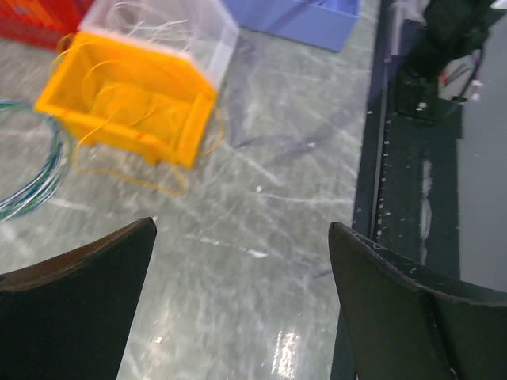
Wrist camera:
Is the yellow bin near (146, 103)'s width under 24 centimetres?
Yes

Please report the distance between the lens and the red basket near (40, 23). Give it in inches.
15.3 inches

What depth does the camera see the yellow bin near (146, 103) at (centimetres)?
44.5 centimetres

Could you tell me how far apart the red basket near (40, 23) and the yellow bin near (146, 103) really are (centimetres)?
15.6 centimetres

